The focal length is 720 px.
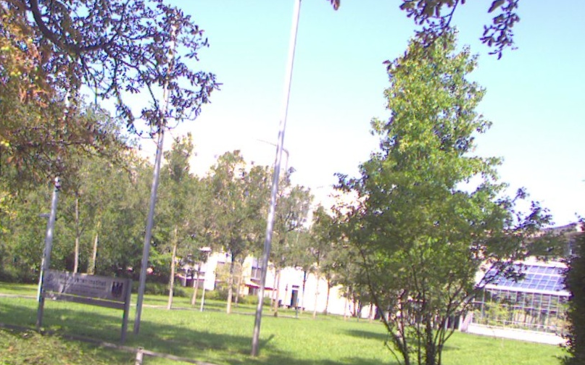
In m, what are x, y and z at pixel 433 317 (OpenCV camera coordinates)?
(2.34, 2.22, 12.25)

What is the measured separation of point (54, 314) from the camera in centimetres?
2082

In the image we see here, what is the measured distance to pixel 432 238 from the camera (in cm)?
1157

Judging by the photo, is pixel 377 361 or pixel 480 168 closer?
pixel 377 361

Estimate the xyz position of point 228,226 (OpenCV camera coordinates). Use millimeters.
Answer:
(-3572, 2344, 39444)

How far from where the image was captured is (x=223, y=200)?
39705 millimetres

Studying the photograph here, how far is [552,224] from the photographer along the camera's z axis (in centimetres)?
1220

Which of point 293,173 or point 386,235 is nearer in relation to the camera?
point 386,235

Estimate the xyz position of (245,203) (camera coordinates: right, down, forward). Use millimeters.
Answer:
(-2792, 1185, 41194)

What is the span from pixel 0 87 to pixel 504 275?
27.9ft

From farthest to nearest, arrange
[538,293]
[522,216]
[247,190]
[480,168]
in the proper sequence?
1. [538,293]
2. [247,190]
3. [480,168]
4. [522,216]

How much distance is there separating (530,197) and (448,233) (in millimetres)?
1512

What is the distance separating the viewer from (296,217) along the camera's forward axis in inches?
1840

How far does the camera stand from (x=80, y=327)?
17174 millimetres

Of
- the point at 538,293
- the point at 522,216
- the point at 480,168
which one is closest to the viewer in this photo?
the point at 522,216

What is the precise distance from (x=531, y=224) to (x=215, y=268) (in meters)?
61.8

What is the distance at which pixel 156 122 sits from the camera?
38.7 feet

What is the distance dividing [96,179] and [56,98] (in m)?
29.4

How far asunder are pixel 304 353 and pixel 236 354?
7.45 ft

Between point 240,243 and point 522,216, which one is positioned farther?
point 240,243

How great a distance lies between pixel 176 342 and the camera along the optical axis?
58.0 feet

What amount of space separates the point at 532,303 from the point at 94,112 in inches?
2015

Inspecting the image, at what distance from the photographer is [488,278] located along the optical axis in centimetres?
1259
